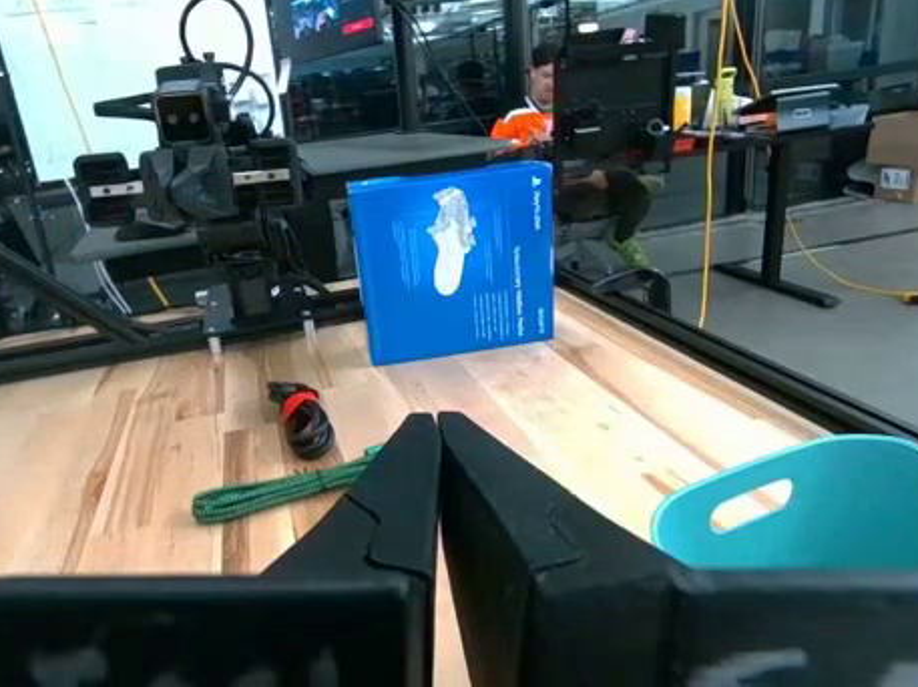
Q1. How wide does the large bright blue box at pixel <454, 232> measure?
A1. ~18.4 cm

